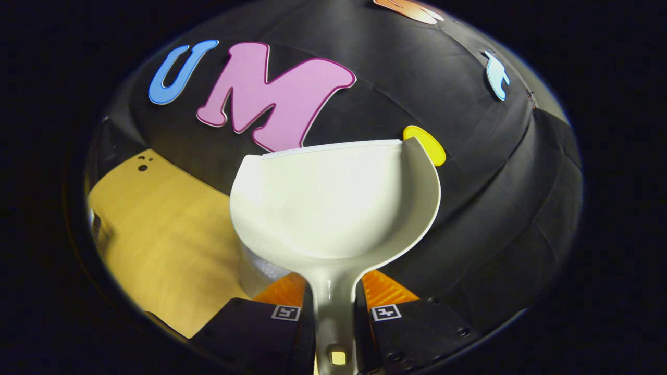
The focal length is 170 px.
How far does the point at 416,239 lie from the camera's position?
0.10 meters

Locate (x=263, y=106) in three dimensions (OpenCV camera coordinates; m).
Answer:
(-0.160, -0.221, 0.309)

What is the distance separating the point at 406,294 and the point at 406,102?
1.392 feet

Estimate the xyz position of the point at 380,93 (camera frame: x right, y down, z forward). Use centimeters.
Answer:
(10.7, -25.9, 31.3)

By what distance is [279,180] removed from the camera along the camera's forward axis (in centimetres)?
16.9

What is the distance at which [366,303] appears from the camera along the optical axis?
0.07m

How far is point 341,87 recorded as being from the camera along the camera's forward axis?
11.73 inches

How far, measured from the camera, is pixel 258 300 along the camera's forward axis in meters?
0.07

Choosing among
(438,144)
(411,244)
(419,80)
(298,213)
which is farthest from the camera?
(438,144)

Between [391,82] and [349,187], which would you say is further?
[391,82]

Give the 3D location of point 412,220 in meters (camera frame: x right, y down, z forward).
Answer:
(0.068, 0.028, 0.130)

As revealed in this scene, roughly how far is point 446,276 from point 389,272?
25.4 centimetres

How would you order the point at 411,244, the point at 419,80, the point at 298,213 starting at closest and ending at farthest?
the point at 411,244, the point at 298,213, the point at 419,80

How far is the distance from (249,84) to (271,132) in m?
0.15

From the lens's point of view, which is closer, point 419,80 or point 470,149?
point 419,80

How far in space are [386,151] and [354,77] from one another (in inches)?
10.53

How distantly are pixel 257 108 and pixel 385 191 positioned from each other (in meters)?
0.35

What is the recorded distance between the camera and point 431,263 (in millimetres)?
519

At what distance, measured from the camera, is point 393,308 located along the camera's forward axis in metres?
0.06

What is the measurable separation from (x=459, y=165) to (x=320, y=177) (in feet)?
1.64

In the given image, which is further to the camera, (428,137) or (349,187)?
(428,137)

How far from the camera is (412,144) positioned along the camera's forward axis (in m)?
0.16

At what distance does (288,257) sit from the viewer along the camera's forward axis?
12.3 centimetres
